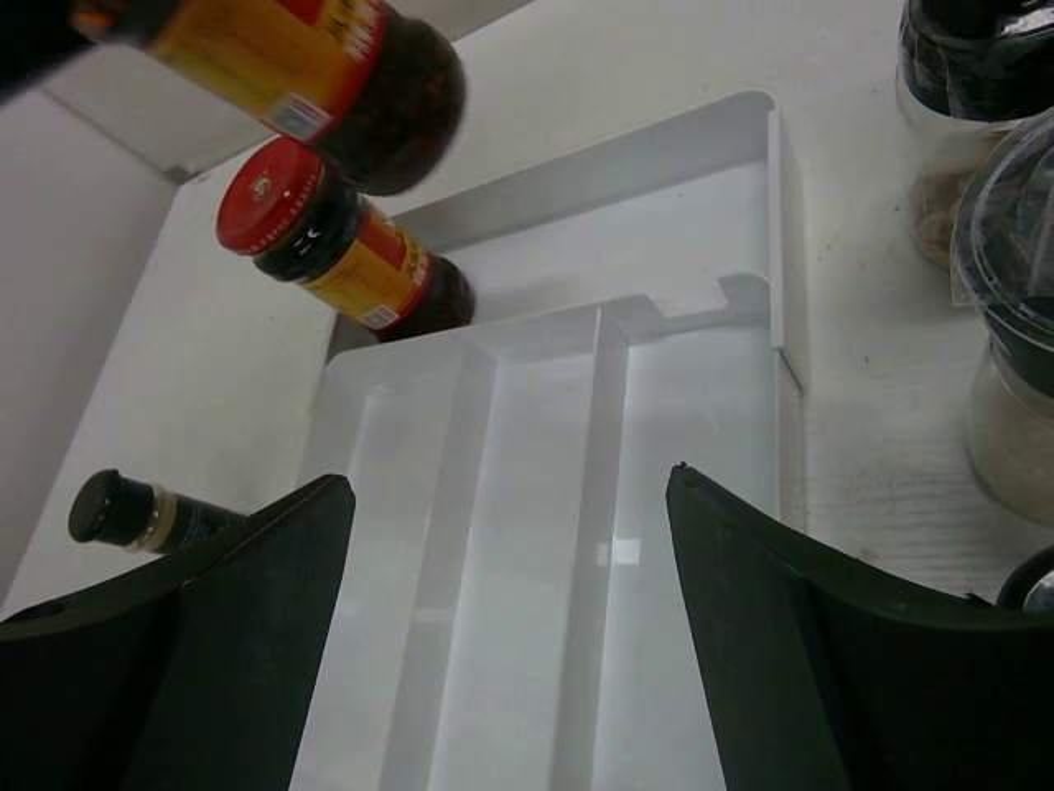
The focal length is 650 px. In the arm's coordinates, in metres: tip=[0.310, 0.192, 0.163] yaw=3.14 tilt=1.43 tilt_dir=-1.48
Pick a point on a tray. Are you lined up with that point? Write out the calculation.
Tray: at (511, 643)
Going straight down, the gripper lands at: (717, 602)
Gap right in the image ≈ -0.095 m
Gap up in the image ≈ -0.004 m
Image right, in the arm's axes = (cos(yaw), sin(yaw)) = (cos(3.14), sin(3.14)) = (-1.000, 0.002)
Image up, in the arm's axes = (-sin(yaw), cos(yaw)) = (-0.002, -1.000)
Move = gap right × image right + gap up × image up = -0.095 × (-1.000, 0.002) + (-0.004) × (-0.002, -1.000) = (0.095, 0.004) m
Target = tip + move = (0.310, 0.192) + (0.095, 0.004) = (0.405, 0.196) m
Distance to move = √(0.095² + 0.004²) = 0.095 m
Lined up (within 0.02 m)? 0.095 ≥ 0.02, so no
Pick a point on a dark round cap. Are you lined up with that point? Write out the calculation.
Dark round cap: at (111, 510)
Going straight down, the gripper lands at: (717, 602)
Gap right in the image ≈ -0.285 m
Gap up in the image ≈ 0.069 m
Image right, in the arm's axes = (cos(yaw), sin(yaw)) = (cos(3.14), sin(3.14)) = (-1.000, 0.002)
Image up, in the arm's axes = (-sin(yaw), cos(yaw)) = (-0.002, -1.000)
Move = gap right × image right + gap up × image up = -0.285 × (-1.000, 0.002) + 0.069 × (-0.002, -1.000) = (0.285, -0.070) m
Target = tip + move = (0.310, 0.192) + (0.285, -0.070) = (0.595, 0.122) m
Distance to move = √(0.285² + (-0.070)²) = 0.293 m
Lined up (within 0.02 m)? 0.293 ≥ 0.02, so no
